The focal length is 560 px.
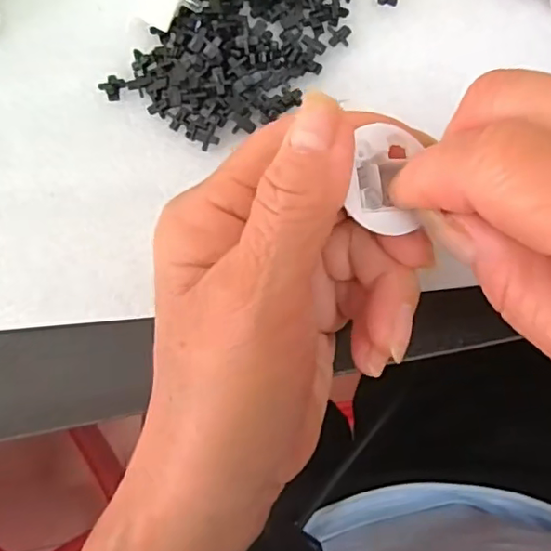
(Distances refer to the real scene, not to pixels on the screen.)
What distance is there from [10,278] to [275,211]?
13.6 centimetres

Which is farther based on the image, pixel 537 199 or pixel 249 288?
pixel 249 288

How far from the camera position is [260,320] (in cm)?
14.1

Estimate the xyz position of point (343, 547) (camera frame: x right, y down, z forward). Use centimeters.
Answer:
(3.8, 14.3, 31.3)

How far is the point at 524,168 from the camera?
0.358 ft

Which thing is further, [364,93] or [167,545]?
[364,93]

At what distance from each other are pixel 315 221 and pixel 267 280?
2.0 cm

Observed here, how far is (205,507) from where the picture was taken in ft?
0.518

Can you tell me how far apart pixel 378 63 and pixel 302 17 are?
1.50 inches

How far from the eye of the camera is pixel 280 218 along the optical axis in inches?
5.62

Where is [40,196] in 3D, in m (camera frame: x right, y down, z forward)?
(-0.092, -0.032, 0.231)

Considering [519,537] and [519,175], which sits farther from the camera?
[519,537]

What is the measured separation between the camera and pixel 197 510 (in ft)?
0.517

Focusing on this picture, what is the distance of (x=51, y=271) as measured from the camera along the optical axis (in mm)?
230

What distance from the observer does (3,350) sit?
9.13 inches

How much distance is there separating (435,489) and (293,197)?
270 mm

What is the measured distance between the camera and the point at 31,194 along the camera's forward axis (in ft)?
0.760

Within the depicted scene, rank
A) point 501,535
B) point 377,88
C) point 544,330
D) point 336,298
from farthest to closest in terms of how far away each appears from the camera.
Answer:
1. point 501,535
2. point 377,88
3. point 336,298
4. point 544,330

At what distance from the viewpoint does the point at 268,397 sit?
0.480 feet

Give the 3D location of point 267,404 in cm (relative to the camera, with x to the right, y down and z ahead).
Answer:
(-0.1, 3.2, 14.7)

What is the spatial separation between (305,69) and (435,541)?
0.793ft

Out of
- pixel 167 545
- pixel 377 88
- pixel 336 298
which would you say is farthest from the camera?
pixel 377 88

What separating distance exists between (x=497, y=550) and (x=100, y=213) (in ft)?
0.814
